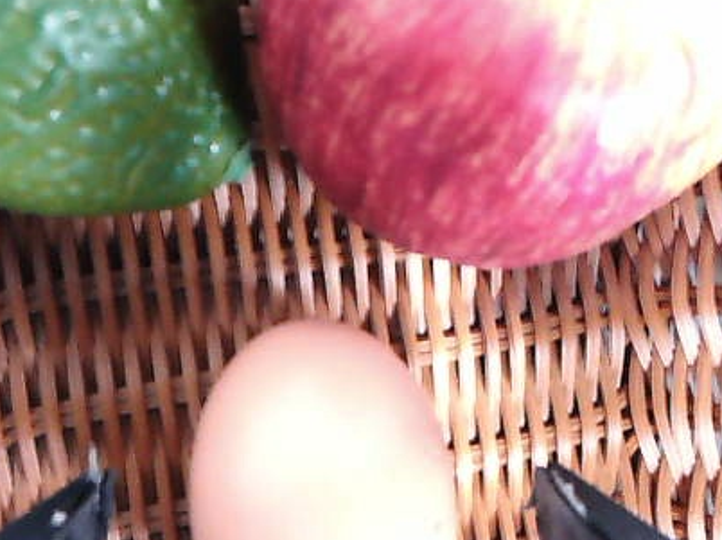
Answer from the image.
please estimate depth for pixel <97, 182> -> It's roughly 4.4 inches from the lens.
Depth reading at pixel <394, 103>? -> Pixel <394, 103> sits about 3.6 inches away.
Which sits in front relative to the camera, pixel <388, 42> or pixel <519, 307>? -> Pixel <388, 42> is closer.
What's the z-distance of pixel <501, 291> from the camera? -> 6.3 inches or so.
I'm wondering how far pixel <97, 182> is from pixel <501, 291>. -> I get 3.2 inches.
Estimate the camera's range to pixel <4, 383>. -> Somewhere near 5.8 inches.
